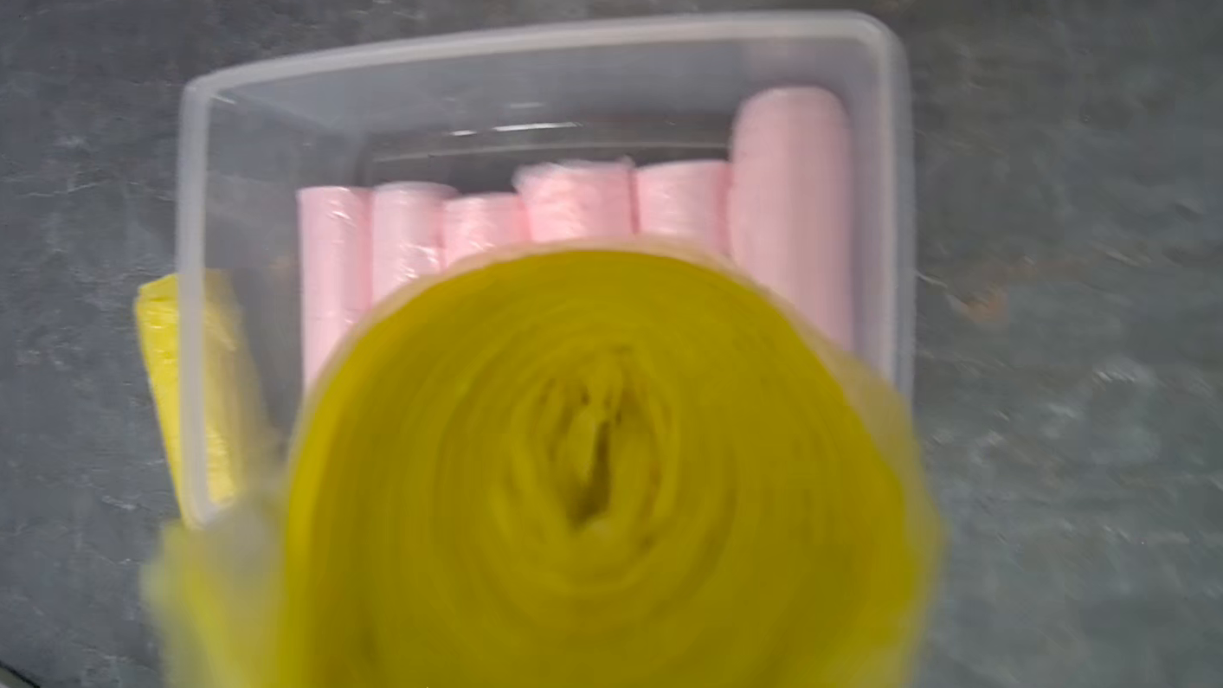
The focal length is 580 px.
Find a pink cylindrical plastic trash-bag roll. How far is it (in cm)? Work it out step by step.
Pixel: (579, 196)
Opposite edges: (524, 203), (632, 198)
Size in the image = √((632 − 524)² + (203 − 198)²) = 108 px
Real size ≈ 4.7 cm
Distance from the camera = focal length × real size ÷ size in the image = 580 × 4.7 ÷ 108 = 25.2 cm
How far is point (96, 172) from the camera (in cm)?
40.4
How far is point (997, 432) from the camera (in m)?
0.25
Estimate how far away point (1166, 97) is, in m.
0.23
